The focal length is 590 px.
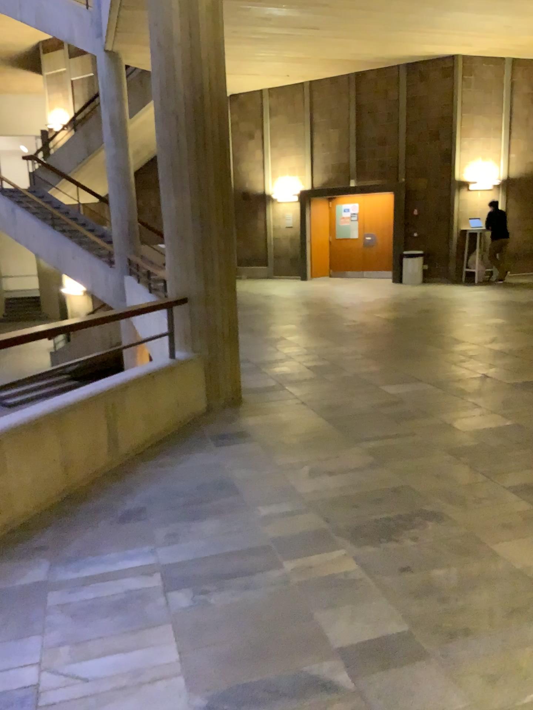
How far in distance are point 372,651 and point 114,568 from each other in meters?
1.13

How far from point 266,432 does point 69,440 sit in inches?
52.5

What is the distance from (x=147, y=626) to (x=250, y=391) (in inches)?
115

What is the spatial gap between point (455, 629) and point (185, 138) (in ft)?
11.5

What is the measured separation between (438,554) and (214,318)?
2600mm

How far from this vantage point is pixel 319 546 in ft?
8.56

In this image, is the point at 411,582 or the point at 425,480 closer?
the point at 411,582

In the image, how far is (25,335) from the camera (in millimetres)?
3039

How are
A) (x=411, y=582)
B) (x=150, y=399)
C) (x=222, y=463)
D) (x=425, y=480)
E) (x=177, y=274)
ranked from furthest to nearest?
(x=177, y=274)
(x=150, y=399)
(x=222, y=463)
(x=425, y=480)
(x=411, y=582)

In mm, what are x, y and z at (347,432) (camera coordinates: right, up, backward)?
(551, -577, -3990)

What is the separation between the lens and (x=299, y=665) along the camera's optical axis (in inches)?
75.7

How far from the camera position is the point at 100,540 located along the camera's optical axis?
8.92ft

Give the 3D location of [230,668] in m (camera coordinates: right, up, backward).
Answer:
(-0.11, -1.04, -1.92)

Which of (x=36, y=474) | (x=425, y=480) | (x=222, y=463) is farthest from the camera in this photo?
(x=222, y=463)

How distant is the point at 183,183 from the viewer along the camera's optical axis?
4254mm

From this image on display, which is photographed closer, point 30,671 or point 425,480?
point 30,671

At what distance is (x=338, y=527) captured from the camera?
2.77m

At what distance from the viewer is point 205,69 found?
432cm

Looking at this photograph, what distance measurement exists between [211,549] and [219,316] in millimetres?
2300

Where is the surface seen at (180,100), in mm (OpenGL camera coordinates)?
(-598, 1744, -4164)

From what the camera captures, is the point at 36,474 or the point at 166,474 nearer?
the point at 36,474

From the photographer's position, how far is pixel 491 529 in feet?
8.85

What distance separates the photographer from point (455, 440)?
379cm
